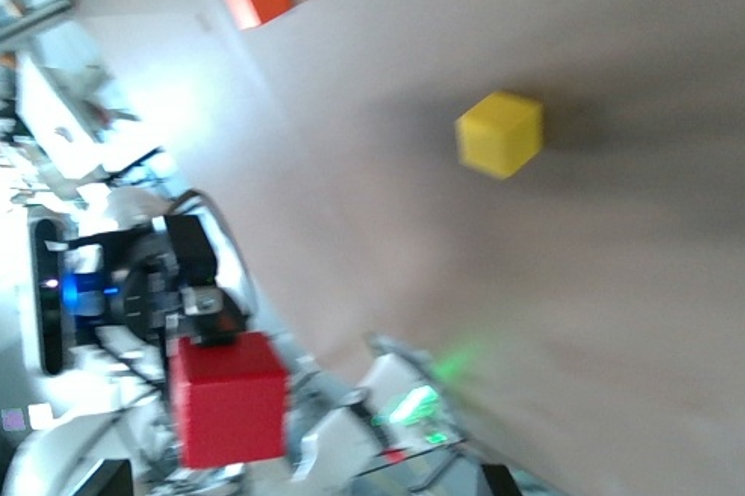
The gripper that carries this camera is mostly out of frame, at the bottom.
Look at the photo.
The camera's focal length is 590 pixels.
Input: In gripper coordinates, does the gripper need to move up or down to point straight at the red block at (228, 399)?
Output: Down
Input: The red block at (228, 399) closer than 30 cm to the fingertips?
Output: Yes
